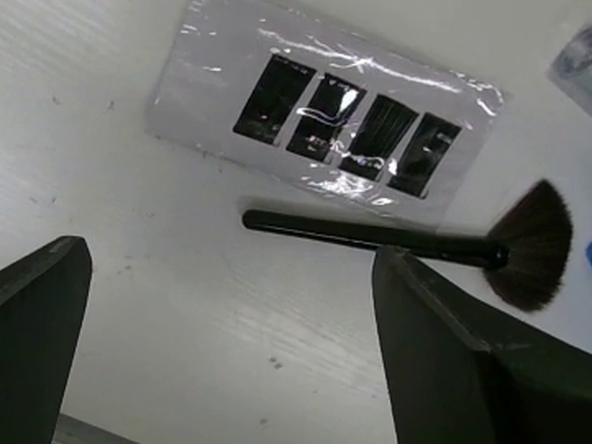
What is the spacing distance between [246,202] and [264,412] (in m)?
0.133

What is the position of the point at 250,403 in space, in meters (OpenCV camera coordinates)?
(-0.028, 0.107, 0.384)

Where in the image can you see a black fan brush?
(417, 243)

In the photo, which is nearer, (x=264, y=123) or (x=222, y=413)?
(x=264, y=123)

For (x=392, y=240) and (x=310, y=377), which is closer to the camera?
(x=392, y=240)

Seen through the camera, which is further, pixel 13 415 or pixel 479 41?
pixel 479 41

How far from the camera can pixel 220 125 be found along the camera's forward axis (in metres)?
0.319

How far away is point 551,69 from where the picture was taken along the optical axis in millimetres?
343

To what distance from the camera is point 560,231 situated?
0.379 m

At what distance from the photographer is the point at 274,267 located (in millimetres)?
354

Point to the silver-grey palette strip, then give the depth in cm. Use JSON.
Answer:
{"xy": [327, 112], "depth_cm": 32.7}

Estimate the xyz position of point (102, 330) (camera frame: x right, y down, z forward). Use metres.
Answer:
(-0.106, 0.059, 0.349)

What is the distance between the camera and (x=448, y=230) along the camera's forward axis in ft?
1.202

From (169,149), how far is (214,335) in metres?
0.110

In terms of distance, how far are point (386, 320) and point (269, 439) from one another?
28.3cm

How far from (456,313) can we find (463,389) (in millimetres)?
15

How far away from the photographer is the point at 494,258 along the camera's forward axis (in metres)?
0.369

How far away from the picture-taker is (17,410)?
0.106 metres

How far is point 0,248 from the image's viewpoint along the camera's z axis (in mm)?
321
